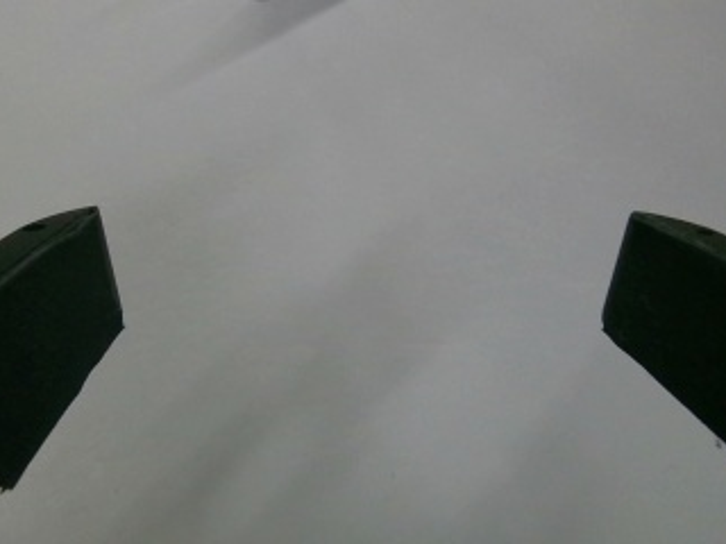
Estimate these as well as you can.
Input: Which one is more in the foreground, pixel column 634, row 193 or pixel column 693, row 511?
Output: Pixel column 693, row 511.
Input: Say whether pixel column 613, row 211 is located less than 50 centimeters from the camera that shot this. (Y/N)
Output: Y.
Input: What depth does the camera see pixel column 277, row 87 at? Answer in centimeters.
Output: ~22.4 centimeters.
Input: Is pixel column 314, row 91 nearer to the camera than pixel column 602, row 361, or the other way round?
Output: Pixel column 602, row 361.
